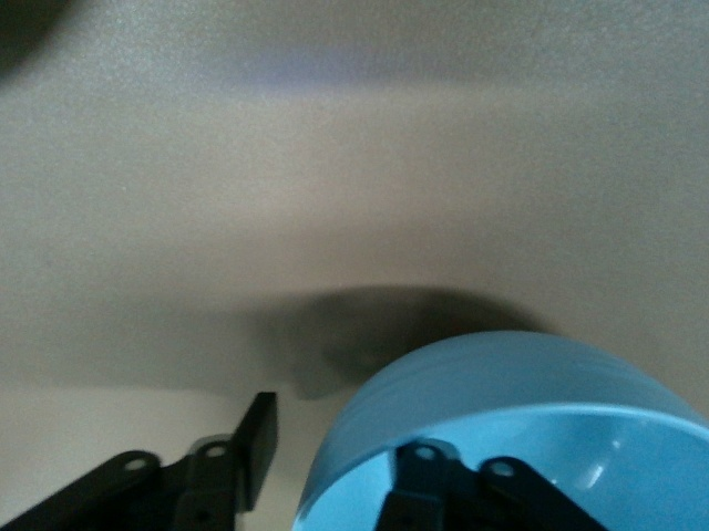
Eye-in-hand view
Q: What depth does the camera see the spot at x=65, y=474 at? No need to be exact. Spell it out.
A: eight inches
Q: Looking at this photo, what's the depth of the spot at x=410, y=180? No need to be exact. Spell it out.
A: five inches
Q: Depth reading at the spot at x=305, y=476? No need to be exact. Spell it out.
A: eight inches
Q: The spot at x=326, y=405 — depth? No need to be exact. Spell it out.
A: seven inches
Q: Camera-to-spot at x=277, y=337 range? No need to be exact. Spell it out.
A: six inches
